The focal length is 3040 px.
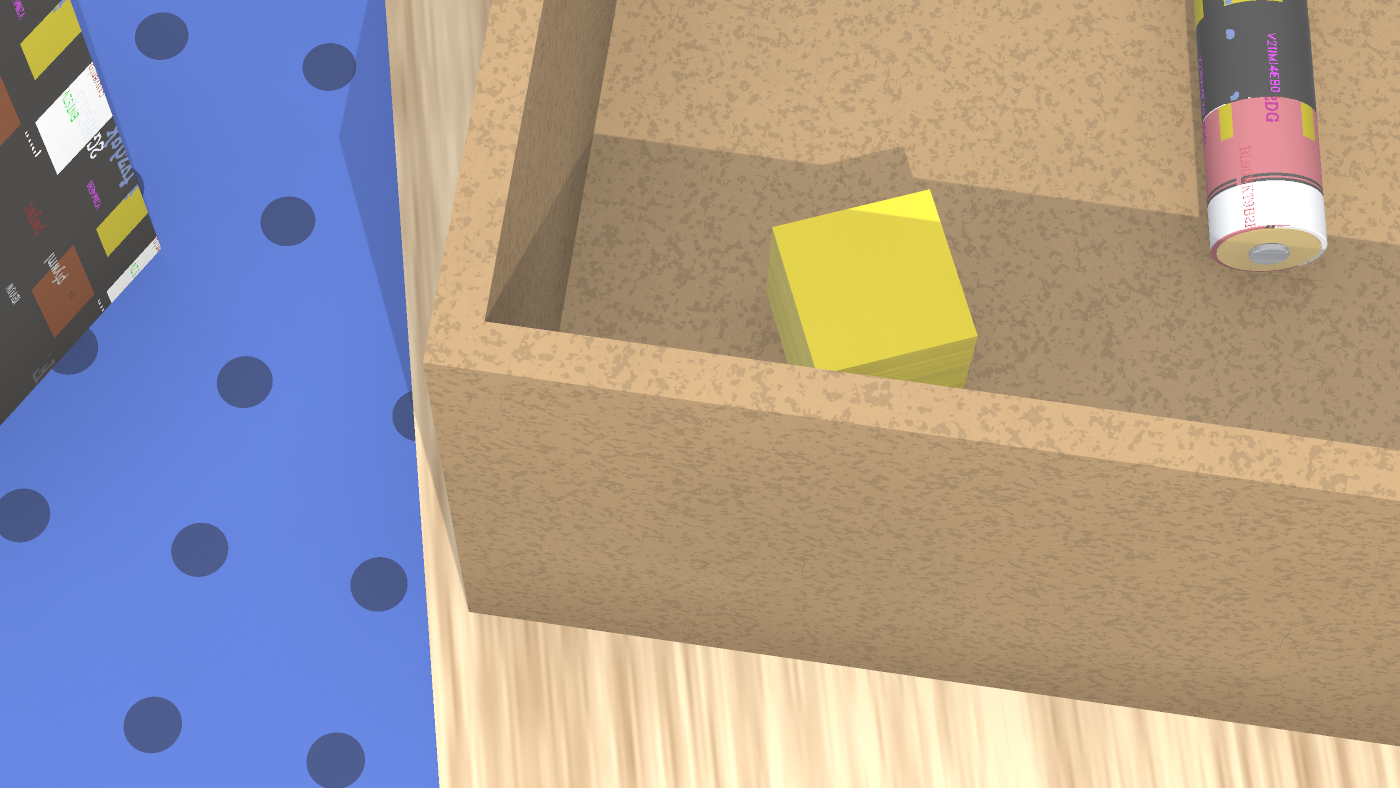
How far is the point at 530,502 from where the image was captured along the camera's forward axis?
47.9cm

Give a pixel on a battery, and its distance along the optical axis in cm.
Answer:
(1260, 134), 55.1 cm

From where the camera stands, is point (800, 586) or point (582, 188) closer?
point (800, 586)

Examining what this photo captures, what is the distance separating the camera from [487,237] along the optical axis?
43.5 centimetres

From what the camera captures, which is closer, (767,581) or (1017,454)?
(1017,454)

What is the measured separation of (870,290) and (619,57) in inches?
3.15

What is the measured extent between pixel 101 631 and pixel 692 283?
12.4cm

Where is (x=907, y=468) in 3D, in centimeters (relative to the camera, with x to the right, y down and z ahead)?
(3.0, 1.1, 44.0)

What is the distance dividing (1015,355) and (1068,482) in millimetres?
123

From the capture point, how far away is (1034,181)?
0.569 meters

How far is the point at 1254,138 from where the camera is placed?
0.551 meters

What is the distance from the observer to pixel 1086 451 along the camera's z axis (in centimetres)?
42.5

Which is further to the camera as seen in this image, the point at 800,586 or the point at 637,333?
the point at 637,333

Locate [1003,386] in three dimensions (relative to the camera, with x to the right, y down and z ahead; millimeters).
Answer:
(55, -1, 554)

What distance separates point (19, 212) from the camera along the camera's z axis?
1.656 feet

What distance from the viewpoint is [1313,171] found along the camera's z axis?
55.1 centimetres

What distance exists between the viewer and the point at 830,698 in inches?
21.09

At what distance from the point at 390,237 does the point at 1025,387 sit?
121mm
